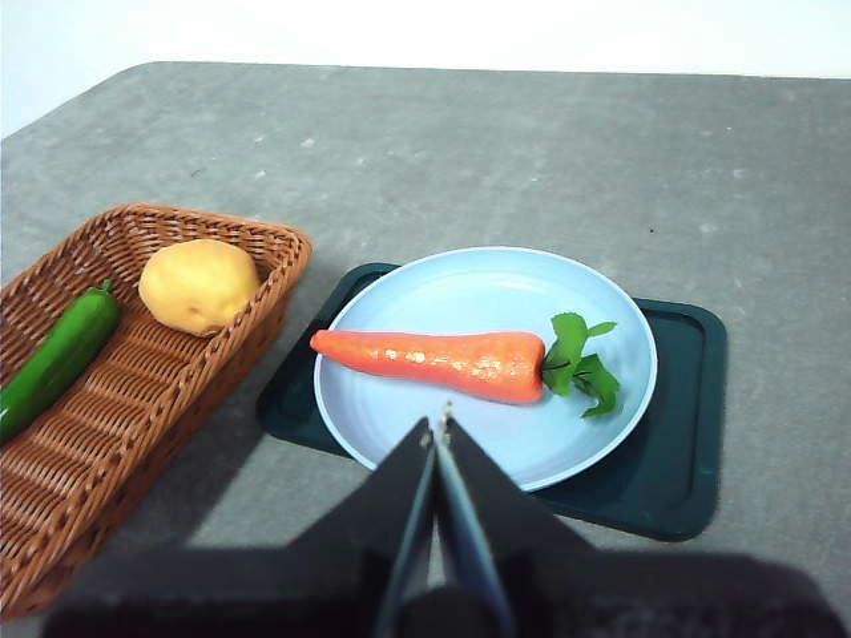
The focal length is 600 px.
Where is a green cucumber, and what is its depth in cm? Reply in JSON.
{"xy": [57, 356], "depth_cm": 39.7}
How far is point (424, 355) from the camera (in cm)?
34.5
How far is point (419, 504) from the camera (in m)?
0.096
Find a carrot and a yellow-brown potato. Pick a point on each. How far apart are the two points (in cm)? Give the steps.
Carrot: at (432, 362), depth ≈ 34.3 cm
Yellow-brown potato: at (200, 283), depth ≈ 38.6 cm
Gap in the image plane ≈ 15.7 cm
Depth gap = 38.6 − 34.3 = 4.3 cm
Straight-line distance = √(gap in the image plane² + depth gap²) = √(15.7² + 4.3²) = 16.3 cm
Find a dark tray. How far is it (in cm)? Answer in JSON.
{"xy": [673, 437], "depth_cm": 32.9}
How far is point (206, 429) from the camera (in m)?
0.381
